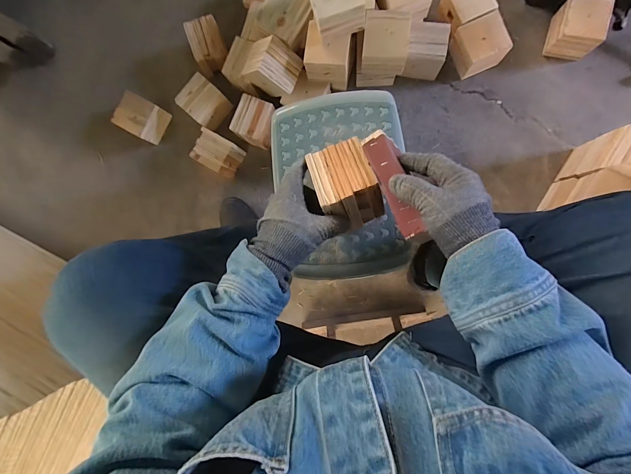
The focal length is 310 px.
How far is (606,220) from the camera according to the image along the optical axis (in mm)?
342

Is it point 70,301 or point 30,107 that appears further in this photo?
point 30,107

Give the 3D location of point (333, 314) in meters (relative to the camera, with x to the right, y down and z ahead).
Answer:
(0.047, 0.199, 0.809)

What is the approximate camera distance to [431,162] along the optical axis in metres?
0.37

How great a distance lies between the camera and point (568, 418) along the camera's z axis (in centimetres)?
26.7

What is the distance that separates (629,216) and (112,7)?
4.292 ft

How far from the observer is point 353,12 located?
23.71 inches

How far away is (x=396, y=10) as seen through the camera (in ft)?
2.16

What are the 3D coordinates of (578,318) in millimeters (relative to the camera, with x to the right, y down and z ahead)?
(244, 76, 292)

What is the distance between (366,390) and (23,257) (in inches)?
35.98

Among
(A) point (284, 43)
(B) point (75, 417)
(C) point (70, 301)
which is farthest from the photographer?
(A) point (284, 43)

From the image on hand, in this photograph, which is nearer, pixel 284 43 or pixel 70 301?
pixel 70 301

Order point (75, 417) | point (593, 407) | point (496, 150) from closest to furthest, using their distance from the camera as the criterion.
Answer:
point (593, 407)
point (75, 417)
point (496, 150)

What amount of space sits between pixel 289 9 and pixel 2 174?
103.5 centimetres

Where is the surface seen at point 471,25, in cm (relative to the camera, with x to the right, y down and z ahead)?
(35.1, -47.5, 70.7)

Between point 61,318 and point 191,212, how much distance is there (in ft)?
1.89

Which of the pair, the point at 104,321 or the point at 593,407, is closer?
the point at 593,407

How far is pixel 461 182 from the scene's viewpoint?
0.34 meters

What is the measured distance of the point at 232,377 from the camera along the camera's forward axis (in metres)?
0.31

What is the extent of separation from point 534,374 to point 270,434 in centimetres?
24.1

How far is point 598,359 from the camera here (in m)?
0.28

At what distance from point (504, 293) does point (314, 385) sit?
0.20 meters

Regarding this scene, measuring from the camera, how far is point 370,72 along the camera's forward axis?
0.71m
